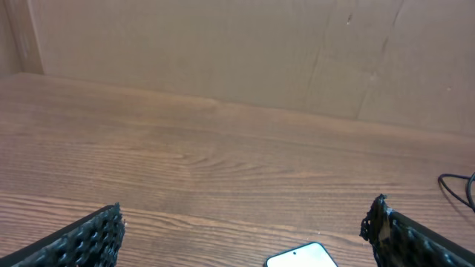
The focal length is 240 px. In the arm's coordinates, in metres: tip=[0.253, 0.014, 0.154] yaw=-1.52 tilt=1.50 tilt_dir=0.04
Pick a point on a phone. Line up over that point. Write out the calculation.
Phone: pixel (307, 256)
Spot straight below the gripper: below the picture
Offset right in the picture: about 0.101 m
Offset up in the picture: about 0.094 m
Picture right, in the arm's axes = (cos(yaw), sin(yaw)) = (cos(-1.52), sin(-1.52)) = (0.051, -0.999)
Picture up, in the arm's axes = (-sin(yaw), cos(yaw)) = (0.999, 0.051)
Move = offset right * picture right + offset up * picture up = 0.101 * (0.051, -0.999) + 0.094 * (0.999, 0.051) = (0.099, -0.096) m
Goal = tip + move = (0.253, 0.014) + (0.099, -0.096) = (0.352, -0.082) m
Length of the move = sqrt(0.099^2 + (-0.096)^2) = 0.138 m
Lined up to begin with (within 0.02 m)? 0.138 >= 0.02, so no
